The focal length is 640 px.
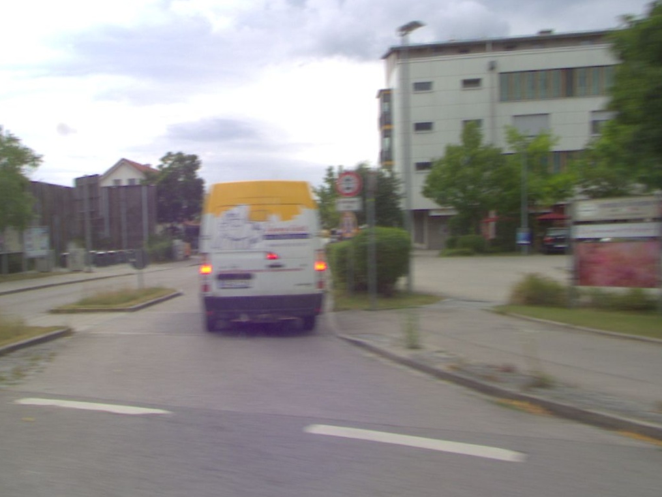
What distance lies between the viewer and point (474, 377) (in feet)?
22.6

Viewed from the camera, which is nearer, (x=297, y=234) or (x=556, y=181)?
(x=297, y=234)

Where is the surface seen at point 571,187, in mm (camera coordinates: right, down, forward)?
(13771, -3400, 40581)

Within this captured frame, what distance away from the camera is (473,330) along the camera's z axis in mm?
9856

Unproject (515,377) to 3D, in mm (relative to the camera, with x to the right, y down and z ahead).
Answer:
(1800, 1242, 6781)

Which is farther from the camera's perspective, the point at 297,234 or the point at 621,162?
the point at 621,162

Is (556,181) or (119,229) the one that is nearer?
(556,181)

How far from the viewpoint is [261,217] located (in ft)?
33.1

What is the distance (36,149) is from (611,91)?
2245 cm

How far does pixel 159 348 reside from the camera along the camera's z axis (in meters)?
8.92

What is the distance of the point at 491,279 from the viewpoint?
21.8 metres

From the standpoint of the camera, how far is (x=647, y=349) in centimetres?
813

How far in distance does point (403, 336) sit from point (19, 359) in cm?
539

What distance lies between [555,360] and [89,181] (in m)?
26.2

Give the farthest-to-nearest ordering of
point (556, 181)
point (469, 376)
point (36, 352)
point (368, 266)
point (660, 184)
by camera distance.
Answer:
point (556, 181) > point (660, 184) > point (368, 266) > point (36, 352) > point (469, 376)

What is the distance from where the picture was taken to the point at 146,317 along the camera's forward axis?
12.5 m

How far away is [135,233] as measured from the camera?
44781 mm

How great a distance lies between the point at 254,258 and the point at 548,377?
4.91 meters

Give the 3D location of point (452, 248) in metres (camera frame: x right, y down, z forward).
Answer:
(7.35, 0.01, 41.69)

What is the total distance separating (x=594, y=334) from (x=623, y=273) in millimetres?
2898

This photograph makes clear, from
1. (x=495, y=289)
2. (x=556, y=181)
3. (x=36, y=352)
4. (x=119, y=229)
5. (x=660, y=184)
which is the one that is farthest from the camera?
(x=119, y=229)

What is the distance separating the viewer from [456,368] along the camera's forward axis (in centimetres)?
725

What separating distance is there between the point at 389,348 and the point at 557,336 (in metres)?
2.35
